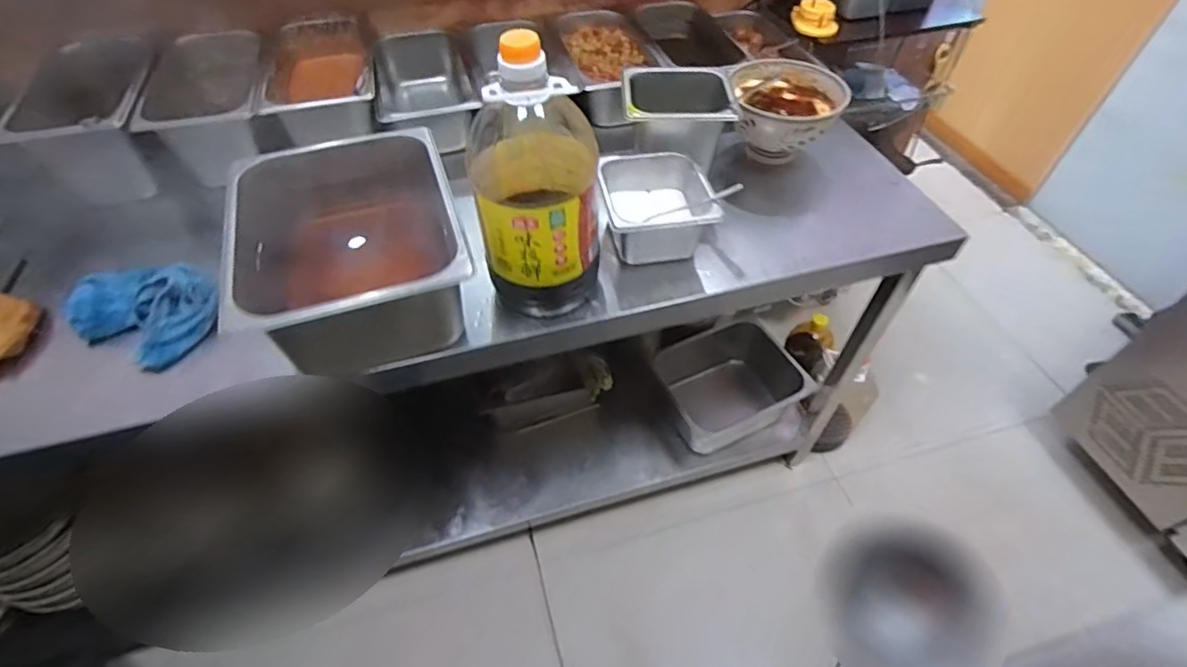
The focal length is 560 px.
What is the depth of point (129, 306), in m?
0.73
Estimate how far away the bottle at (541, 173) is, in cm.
71.1
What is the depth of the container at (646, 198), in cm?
88.1
